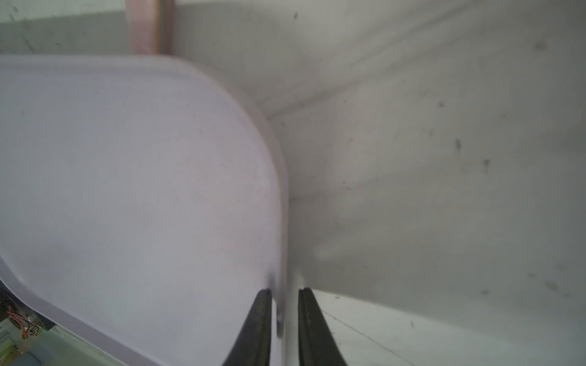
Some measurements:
**Between the point at (165, 82) and the point at (386, 351), which is further from where the shot was taken?**
The point at (386, 351)

**From the camera, how far is the point at (211, 215)?**
Approx. 9 centimeters

**I want to know how far the point at (475, 303) is from the camera.**
Approx. 7 centimeters

**How far back from the lens is the point at (134, 311)?**
Approx. 16 centimeters

**If I'm looking through this camera, how far away is the point at (95, 342)?**
Approx. 22 centimeters

**Depth to the point at (353, 158), please.**
Approx. 7 centimeters

